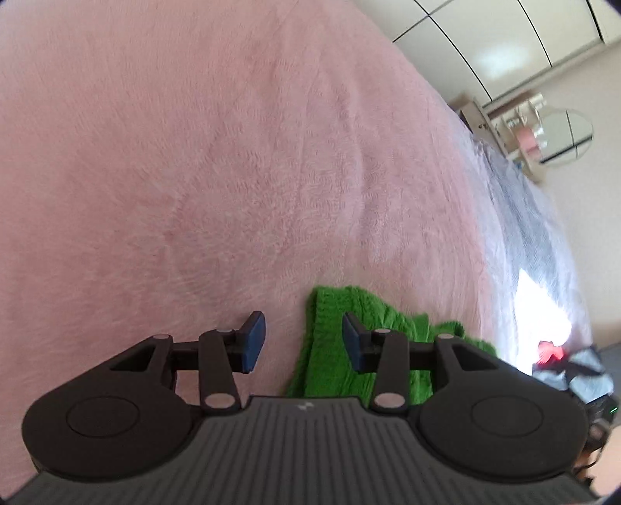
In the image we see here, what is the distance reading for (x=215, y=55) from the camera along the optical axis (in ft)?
0.640

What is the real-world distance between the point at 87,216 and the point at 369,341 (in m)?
0.135

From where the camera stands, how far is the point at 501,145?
1254 millimetres

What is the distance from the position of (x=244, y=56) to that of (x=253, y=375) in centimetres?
25.5

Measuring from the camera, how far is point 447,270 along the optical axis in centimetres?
32.9

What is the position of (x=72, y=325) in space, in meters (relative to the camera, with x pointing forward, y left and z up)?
(0.089, 0.098, -0.033)

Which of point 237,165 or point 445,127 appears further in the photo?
point 445,127

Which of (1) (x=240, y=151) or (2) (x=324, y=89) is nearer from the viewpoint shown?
(1) (x=240, y=151)

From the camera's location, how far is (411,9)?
1.195 meters

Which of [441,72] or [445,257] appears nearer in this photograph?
[445,257]

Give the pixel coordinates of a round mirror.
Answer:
(559, 136)

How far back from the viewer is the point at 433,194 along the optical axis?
37.7cm

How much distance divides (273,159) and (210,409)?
17.4 cm

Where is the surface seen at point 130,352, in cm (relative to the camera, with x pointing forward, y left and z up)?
(7.7, 5.7, -3.4)

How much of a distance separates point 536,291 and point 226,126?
3.041ft

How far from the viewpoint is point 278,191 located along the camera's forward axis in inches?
7.57

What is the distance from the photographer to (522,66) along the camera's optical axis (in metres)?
1.300

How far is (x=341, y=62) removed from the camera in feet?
1.139

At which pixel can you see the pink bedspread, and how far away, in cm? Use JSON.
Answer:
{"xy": [217, 187], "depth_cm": 16.2}
